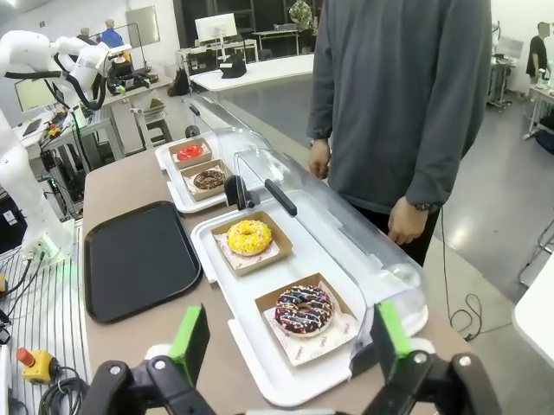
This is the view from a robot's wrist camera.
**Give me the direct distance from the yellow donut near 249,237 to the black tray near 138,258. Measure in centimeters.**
About 26.5 centimeters

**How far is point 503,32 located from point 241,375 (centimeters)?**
About 554.4 centimeters

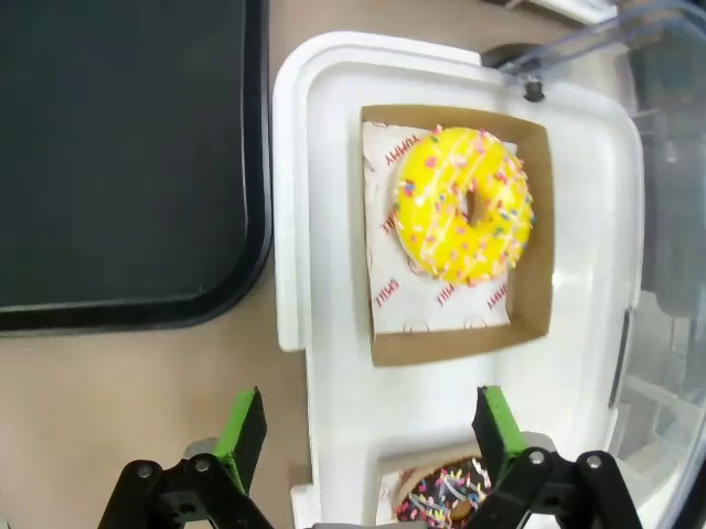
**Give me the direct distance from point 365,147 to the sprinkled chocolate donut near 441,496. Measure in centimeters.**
About 23.2 centimeters

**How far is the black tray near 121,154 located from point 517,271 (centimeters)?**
About 26.6 centimeters

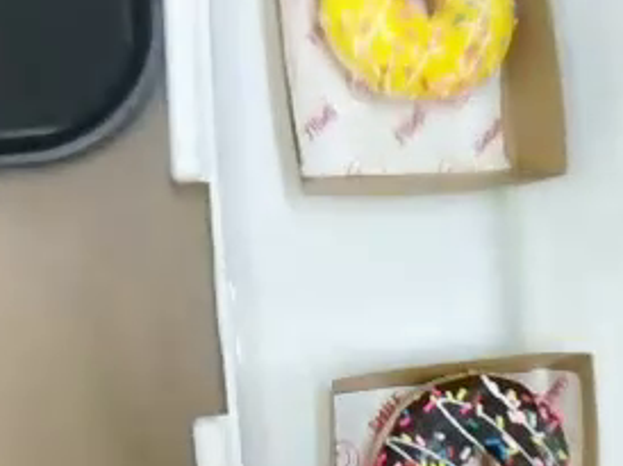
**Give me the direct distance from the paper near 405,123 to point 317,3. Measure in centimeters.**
About 6.9 centimeters

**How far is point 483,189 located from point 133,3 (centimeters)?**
About 18.4 centimeters

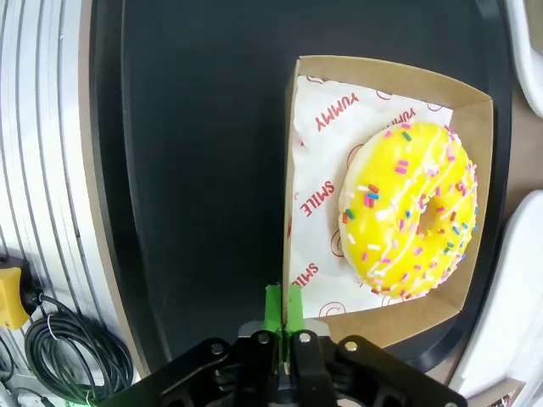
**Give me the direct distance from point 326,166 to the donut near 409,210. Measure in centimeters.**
About 4.1 centimeters

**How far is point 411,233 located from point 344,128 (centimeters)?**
About 5.5 centimeters

